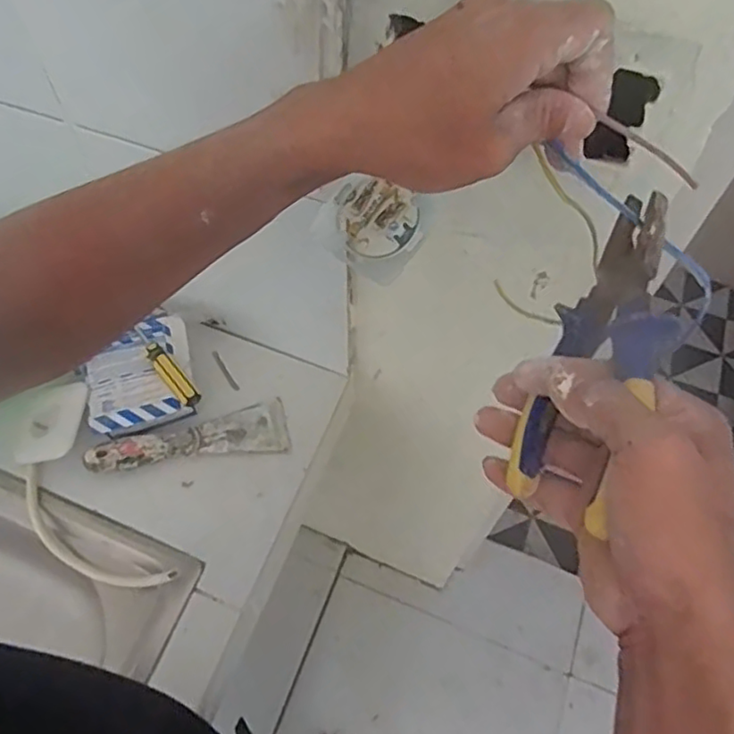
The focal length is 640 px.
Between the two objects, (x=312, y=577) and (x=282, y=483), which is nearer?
(x=282, y=483)

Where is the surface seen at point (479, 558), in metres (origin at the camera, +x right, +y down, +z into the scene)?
(0.254, 0.433, 1.509)

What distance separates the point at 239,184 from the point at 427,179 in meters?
0.08

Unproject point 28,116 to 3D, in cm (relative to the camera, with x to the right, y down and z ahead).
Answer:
(-32.7, -24.2, 59.9)

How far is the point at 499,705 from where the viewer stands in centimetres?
138.7

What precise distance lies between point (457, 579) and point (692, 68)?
53.14 inches

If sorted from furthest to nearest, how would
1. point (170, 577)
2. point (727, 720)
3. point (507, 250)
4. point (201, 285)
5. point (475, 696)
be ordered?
point (475, 696)
point (201, 285)
point (170, 577)
point (507, 250)
point (727, 720)

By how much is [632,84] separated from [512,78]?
117 millimetres

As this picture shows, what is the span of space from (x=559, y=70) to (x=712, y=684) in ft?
0.83

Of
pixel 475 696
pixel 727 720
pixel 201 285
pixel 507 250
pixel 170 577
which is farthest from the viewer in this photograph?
pixel 475 696

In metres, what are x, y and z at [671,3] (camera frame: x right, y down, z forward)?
(0.143, -0.171, 0.293)

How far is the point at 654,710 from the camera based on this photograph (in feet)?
0.84

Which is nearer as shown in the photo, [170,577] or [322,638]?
[170,577]

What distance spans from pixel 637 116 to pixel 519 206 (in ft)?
0.36

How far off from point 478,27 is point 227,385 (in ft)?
1.73

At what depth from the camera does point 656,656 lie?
25.7cm

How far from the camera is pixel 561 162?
0.32 meters

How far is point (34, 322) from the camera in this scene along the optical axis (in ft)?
1.07

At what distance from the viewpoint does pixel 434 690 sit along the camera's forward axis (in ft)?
4.67

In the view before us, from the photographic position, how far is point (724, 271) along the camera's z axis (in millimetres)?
1876

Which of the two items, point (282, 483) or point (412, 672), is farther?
point (412, 672)

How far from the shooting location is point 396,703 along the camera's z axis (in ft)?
4.59

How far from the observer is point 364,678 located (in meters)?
1.42
